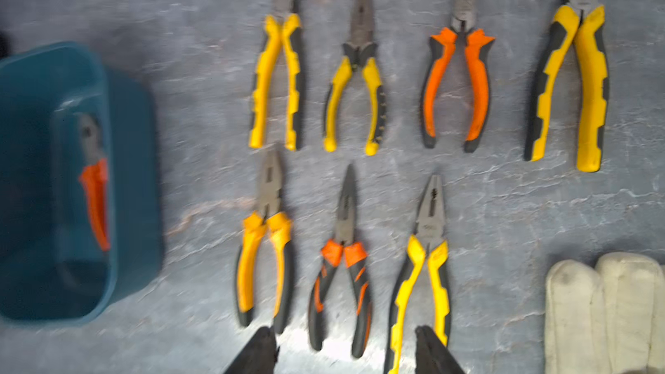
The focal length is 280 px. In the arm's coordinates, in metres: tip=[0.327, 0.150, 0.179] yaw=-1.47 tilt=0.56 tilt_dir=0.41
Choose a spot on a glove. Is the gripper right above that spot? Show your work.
Glove: at (630, 332)
Spot straight below the gripper: (377, 257)
Gap right in the picture ≈ 0.190 m
Gap up in the picture ≈ -0.044 m
Picture right, in the arm's axes = (cos(yaw), sin(yaw)) = (cos(-1.47), sin(-1.47)) = (0.101, -0.995)
Picture up, in the arm's axes = (-sin(yaw), cos(yaw)) = (0.995, 0.101)
Move = gap right × picture right + gap up × picture up = 0.190 × (0.101, -0.995) + (-0.044) × (0.995, 0.101) = (-0.025, -0.193) m
New position = tip + move = (0.327, 0.150) + (-0.025, -0.193) = (0.302, -0.043) m
Distance to move = √((-0.025)² + (-0.193)²) = 0.195 m
Lined up (within 0.02 m)? 0.195 ≥ 0.02, so no
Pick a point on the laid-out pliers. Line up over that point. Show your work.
Laid-out pliers: at (438, 257)
Spot straight below the gripper: (377, 257)
Gap right in the picture ≈ 0.053 m
Gap up in the picture ≈ 0.005 m
Picture right, in the arm's axes = (cos(yaw), sin(yaw)) = (cos(-1.47), sin(-1.47)) = (0.101, -0.995)
Picture up, in the arm's axes = (-sin(yaw), cos(yaw)) = (0.995, 0.101)
Move = gap right × picture right + gap up × picture up = 0.053 × (0.101, -0.995) + 0.005 × (0.995, 0.101) = (0.010, -0.052) m
New position = tip + move = (0.327, 0.150) + (0.010, -0.052) = (0.337, 0.098) m
Distance to move = √(0.010² + (-0.052)²) = 0.053 m
Lined up before moving (within 0.02 m)? 0.053 ≥ 0.02, so no
